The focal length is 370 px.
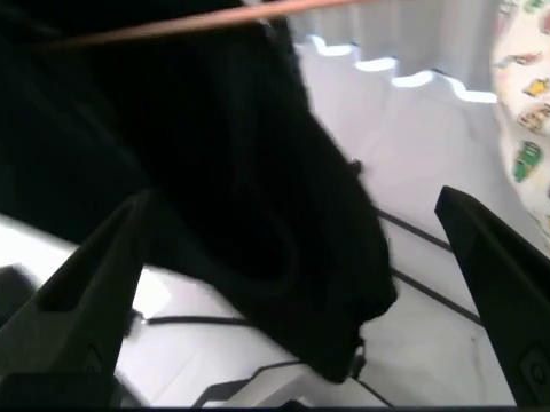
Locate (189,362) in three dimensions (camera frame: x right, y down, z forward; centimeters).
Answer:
(-25.0, 45.5, 106.7)

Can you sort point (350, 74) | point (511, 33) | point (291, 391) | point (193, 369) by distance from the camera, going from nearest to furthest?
point (511, 33), point (291, 391), point (193, 369), point (350, 74)

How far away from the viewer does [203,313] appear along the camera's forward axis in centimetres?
112.7

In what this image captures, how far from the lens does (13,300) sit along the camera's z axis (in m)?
0.390

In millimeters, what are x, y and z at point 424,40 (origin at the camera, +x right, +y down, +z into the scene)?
(521, -580, 1300)

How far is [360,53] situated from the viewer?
4.998 feet

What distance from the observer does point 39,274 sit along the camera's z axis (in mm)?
1296

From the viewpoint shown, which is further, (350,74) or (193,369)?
(350,74)

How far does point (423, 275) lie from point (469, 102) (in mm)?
647

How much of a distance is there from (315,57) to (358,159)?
586mm

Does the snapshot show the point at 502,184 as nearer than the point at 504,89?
No

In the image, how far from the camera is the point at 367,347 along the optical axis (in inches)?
38.84

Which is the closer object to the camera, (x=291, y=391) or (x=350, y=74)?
(x=291, y=391)

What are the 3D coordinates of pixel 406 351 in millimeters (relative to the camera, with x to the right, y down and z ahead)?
(337, 377, 960)

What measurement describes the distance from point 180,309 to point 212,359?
0.633 ft

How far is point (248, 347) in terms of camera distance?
3.425ft

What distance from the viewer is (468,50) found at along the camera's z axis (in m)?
1.231

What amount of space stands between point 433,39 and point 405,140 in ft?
1.190

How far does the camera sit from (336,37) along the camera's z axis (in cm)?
158.1

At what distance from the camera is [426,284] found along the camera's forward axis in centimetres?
102.4

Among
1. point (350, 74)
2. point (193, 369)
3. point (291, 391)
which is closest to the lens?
point (291, 391)

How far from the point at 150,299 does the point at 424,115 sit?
1.120 metres

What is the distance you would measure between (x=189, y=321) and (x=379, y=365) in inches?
22.08
